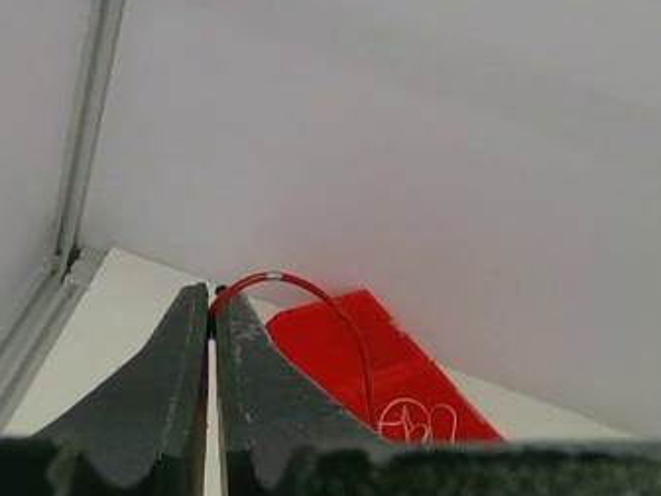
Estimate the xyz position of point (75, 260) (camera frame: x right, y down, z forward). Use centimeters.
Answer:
(-33.6, 1.7, 98.7)

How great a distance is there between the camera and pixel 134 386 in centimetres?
9.3

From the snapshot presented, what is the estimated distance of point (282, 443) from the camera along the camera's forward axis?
7.7 centimetres

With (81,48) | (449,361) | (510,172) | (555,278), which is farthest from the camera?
(449,361)

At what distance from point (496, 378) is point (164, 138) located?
525 millimetres

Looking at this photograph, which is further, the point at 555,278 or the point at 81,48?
the point at 555,278

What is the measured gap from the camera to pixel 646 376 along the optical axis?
1.012 m

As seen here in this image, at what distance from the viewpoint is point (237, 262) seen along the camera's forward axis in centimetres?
98.0

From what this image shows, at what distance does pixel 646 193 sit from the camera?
86.9cm

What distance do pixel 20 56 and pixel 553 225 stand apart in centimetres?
59.7

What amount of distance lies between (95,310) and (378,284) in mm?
347

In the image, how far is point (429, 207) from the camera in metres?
0.905

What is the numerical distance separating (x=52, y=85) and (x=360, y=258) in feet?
1.373

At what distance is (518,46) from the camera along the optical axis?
78.8 cm

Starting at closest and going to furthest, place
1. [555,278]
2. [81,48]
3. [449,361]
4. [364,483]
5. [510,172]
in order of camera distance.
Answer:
[364,483], [81,48], [510,172], [555,278], [449,361]

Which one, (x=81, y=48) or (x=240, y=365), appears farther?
(x=81, y=48)

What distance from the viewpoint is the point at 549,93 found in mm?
814

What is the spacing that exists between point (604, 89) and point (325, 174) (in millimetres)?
301

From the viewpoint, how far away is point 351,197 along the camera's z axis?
35.76 inches

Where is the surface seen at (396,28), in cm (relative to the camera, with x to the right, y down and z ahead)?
(6.5, -22.2, 78.8)

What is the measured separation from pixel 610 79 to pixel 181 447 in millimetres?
804

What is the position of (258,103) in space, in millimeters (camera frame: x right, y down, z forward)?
(-81, -161, 850)
